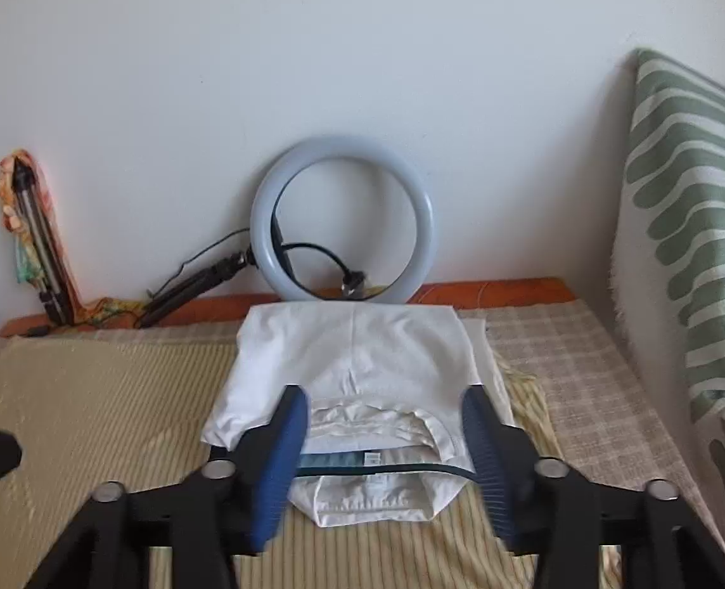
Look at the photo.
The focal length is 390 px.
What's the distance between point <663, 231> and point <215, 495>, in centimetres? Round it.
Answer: It comes to 56 cm.
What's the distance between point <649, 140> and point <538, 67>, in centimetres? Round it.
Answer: It comes to 19 cm.
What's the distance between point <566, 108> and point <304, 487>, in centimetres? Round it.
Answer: It comes to 56 cm.
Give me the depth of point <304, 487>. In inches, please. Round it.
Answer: It's about 12 in away.
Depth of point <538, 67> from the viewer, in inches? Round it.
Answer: Somewhere near 16 in.
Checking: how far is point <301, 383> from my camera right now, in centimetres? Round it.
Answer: Point <301, 383> sits about 37 cm away.
